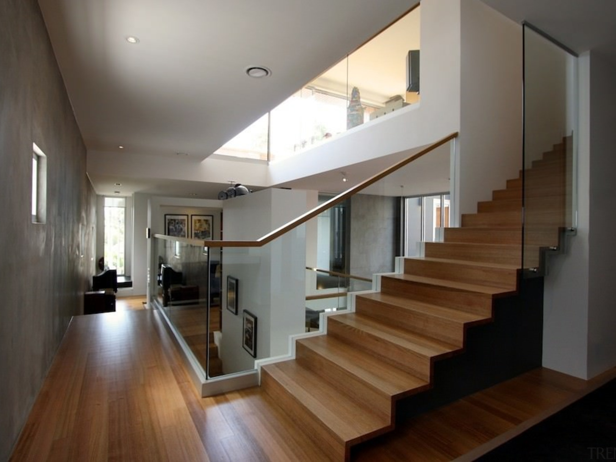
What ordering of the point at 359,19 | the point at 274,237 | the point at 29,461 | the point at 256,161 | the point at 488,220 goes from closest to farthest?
the point at 29,461 → the point at 359,19 → the point at 274,237 → the point at 488,220 → the point at 256,161

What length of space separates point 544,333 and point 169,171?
684 cm

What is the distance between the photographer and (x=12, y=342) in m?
1.87

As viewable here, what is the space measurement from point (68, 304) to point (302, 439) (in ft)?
12.7

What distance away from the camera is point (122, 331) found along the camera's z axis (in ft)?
14.2

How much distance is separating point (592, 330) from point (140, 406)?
405cm

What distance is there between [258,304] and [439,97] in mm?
3232

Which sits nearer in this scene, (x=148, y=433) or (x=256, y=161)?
(x=148, y=433)

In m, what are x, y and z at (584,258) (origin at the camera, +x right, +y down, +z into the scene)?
(2.58, 0.26, 3.21)

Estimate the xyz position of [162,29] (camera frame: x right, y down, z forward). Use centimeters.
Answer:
(-113, -155, 254)

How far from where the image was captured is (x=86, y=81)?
3394 mm

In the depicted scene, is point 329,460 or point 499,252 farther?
point 499,252

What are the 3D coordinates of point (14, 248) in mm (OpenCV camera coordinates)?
(-1691, 99, 1868)

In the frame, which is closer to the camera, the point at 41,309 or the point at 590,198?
the point at 41,309

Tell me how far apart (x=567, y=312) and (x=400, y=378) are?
211cm

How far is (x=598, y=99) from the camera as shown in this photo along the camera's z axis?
3.33 meters

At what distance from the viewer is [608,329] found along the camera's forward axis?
3438mm

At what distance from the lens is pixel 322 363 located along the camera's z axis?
8.95ft

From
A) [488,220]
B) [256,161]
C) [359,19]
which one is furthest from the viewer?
[256,161]

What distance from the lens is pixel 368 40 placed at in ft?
9.21

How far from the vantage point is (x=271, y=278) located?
3.40 metres

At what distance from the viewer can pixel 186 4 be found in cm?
227

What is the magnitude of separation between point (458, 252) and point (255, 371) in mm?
2395
